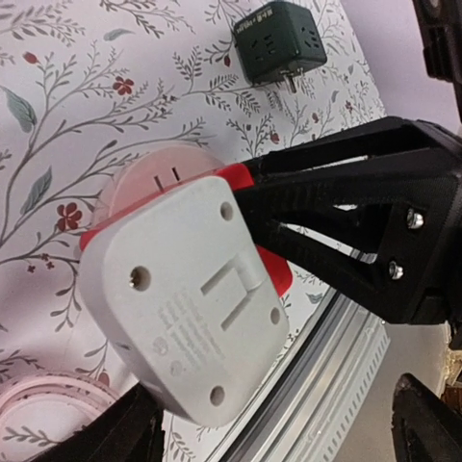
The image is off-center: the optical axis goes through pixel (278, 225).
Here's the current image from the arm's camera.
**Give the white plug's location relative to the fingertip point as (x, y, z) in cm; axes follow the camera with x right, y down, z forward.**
-2.5, -3.7, -1.6

